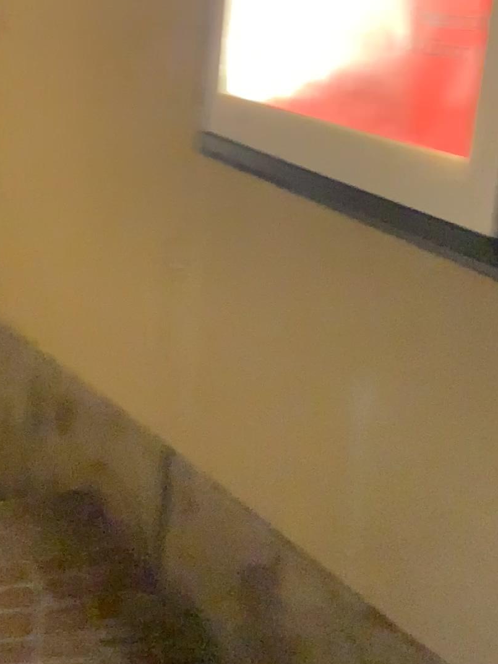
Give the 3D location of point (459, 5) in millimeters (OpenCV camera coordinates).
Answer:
(296, -459, 1337)

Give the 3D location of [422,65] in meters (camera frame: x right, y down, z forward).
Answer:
(0.26, -0.40, 1.45)

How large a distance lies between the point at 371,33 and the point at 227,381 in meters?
0.73

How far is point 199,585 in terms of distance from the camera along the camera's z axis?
83.8 inches

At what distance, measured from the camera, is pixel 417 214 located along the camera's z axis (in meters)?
1.29

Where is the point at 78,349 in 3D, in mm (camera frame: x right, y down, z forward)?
(-470, 45, 2785)

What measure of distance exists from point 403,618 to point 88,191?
159 cm

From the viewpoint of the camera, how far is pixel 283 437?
1.75 m

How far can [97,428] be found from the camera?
266cm

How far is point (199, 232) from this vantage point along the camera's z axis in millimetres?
2018

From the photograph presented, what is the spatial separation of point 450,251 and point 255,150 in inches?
21.3

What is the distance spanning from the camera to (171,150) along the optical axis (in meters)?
2.14

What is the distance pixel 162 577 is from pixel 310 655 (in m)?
0.71

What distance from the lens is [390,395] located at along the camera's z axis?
1.44m

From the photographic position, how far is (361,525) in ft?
5.08

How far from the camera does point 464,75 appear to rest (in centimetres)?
135
